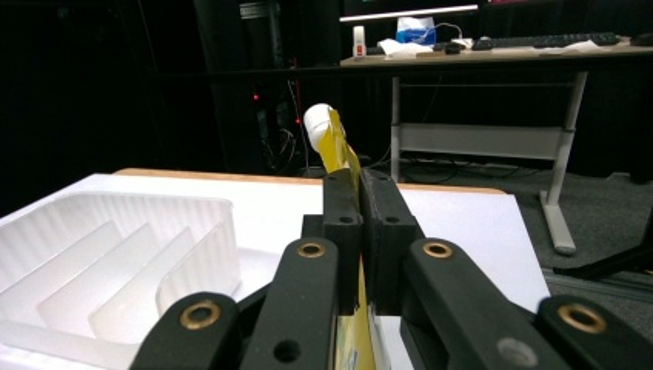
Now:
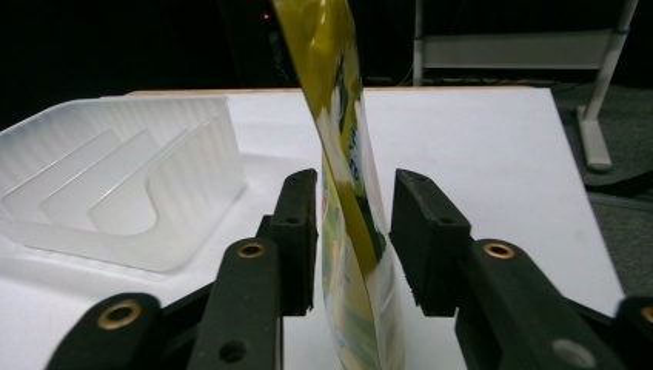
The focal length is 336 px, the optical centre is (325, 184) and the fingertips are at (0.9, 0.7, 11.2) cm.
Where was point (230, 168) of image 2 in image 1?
[229, 268]
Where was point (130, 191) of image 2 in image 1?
[133, 294]
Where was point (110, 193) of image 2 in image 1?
[113, 296]
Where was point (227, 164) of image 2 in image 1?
[226, 264]
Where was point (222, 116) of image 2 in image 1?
[227, 221]
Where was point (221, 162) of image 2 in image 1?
[221, 262]
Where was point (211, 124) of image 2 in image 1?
[217, 230]
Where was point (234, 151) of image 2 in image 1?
[233, 250]
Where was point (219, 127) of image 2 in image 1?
[223, 231]
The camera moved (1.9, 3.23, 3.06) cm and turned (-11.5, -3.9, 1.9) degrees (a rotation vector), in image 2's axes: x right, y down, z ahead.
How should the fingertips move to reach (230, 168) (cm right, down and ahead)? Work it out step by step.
In image 1: (229, 268)
Lens distortion: small
Corrected for the turn = (229, 268) rotated by (11.5, 3.9, -1.9) degrees = (257, 201)
Parallax in y = 201 − 168 = 33 px
Pixels from centre = 201 − 184 = 17 px
Depth = (focal length × move down − pixels from centre × move ahead) ÷ parallax = (336 × 3.23 − 17 × 3.06) ÷ 33 = (1085.28 − 52.02) ÷ 33 = 1033.26 ÷ 33 = 31.3 cm
Right of the camera = (x − centre x) × depth ÷ focal length = (230 − 325) × 31.3 ÷ 336 = -8.8 cm
Down from the camera = (y − centre y) × depth ÷ focal length = (168 − 184) × 31.3 ÷ 336 = -1.5 cm
From the fingertips = (right, down, depth) − fingertips = (-8.8, -1.5, 31.3) − (0.9, 0.7, 11.2) = (-9.7, -2.2, 20.1) cm
Between the fingers? no
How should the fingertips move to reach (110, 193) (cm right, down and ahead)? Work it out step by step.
In image 1: (113, 296)
Lens distortion: small
Corrected for the turn = (113, 296) rotated by (11.5, 3.9, -1.9) degrees = (155, 228)
Parallax in x = 155 − 110 = 45 px
Pixels from centre = 155 − 325 = -170 px
Depth = (focal length × move right − pixels from centre × move ahead) ÷ parallax = (336 × 1.9 − (-170) × 3.06) ÷ 45 = (638.4 − (-520.2)) ÷ 45 = 1158.6 ÷ 45 = 25.7 cm
Right of the camera ≈ -16.6 cm
Down from the camera ≈ 0.7 cm
From the fingertips = (right, down, depth) − fingertips = (-16.6, 0.7, 25.7) − (0.9, 0.7, 11.2) = (-17.5, 0.0, 14.5) cm
Between the fingers? no
